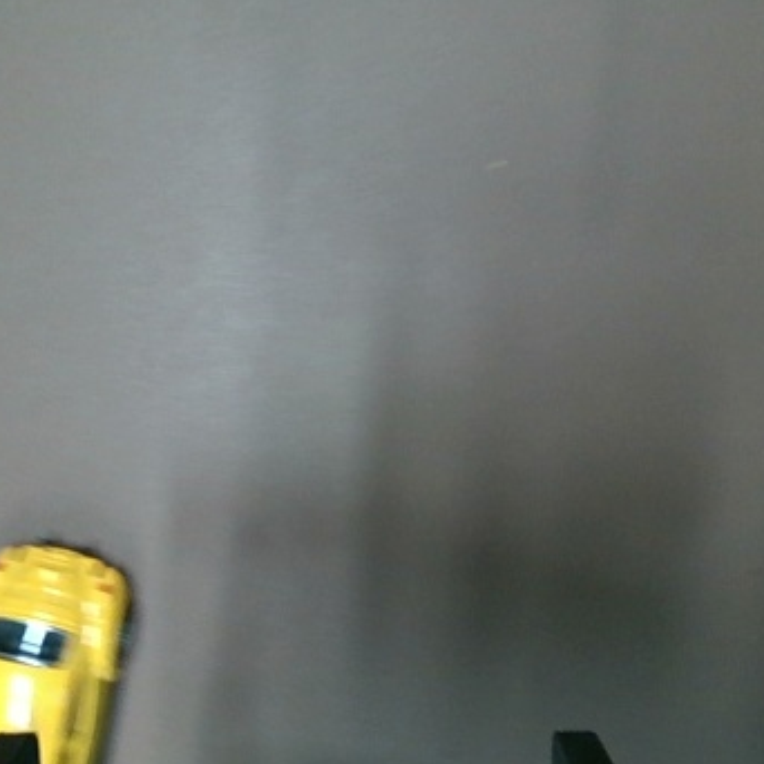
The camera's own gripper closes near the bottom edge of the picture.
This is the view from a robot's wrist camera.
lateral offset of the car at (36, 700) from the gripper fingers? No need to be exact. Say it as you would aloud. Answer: Left: eighty-one millimetres
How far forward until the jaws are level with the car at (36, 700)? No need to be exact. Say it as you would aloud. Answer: Eighty-one millimetres
